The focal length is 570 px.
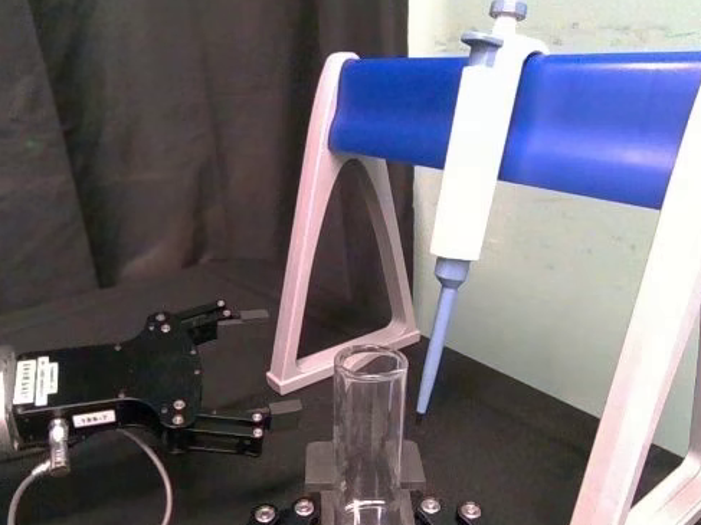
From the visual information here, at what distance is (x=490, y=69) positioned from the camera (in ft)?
0.980

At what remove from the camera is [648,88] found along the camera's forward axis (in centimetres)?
26.9

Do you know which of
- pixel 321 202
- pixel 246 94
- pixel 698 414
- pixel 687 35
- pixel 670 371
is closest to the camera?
pixel 670 371

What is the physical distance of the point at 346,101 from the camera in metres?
0.437

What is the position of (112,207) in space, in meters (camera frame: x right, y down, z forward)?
(-0.303, -0.070, 0.708)

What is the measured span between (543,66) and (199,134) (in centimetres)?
53.5

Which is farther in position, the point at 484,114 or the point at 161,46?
the point at 161,46

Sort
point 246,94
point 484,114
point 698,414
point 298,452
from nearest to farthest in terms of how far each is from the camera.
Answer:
point 484,114 → point 698,414 → point 298,452 → point 246,94

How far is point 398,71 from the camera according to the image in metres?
0.393

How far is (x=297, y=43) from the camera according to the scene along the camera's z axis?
78.1cm

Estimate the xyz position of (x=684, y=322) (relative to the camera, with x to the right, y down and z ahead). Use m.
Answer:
(0.145, 0.026, 0.252)

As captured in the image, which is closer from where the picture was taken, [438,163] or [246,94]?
[438,163]

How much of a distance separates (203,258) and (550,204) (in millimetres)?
489

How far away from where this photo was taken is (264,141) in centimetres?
79.6

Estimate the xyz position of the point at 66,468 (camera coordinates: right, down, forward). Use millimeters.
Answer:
(-141, 102, 269)

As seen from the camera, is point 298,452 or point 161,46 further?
point 161,46

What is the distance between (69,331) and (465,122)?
0.509 m

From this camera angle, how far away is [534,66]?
31.2 cm

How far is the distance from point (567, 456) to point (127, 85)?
0.616m

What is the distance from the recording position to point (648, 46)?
2.103 ft

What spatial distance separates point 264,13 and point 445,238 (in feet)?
1.821

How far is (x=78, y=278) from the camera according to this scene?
697 millimetres

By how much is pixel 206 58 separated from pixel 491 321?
58.1cm
